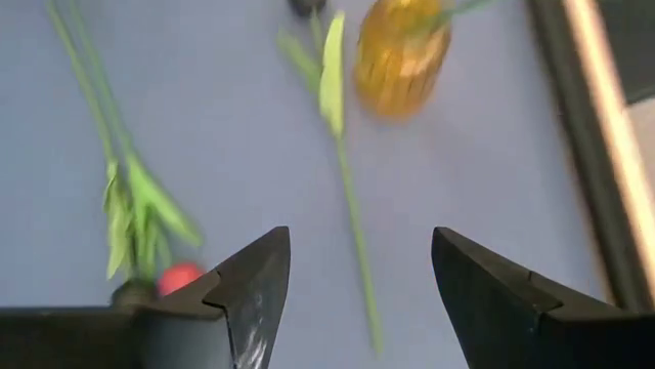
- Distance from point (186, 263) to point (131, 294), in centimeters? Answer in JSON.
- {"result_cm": 5.2}
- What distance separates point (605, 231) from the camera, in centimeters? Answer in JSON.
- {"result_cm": 25.2}
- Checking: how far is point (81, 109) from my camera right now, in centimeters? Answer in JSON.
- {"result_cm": 32.3}
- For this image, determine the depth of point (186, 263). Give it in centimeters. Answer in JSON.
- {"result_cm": 28.4}
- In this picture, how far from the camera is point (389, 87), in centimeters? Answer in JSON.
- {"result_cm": 24.2}
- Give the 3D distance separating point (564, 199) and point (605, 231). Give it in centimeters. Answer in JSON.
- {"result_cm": 3.8}
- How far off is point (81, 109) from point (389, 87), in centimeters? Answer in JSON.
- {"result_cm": 30.1}
